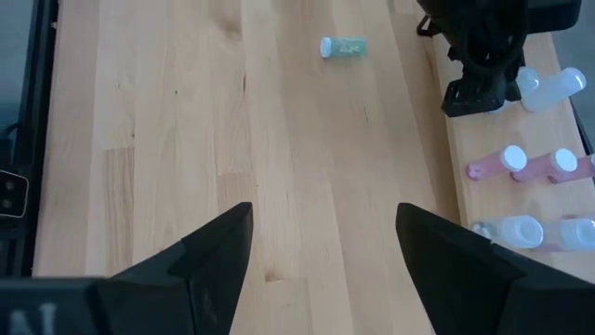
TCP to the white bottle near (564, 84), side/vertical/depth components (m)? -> Right 0.315 m, up 0.020 m and forward 0.284 m.
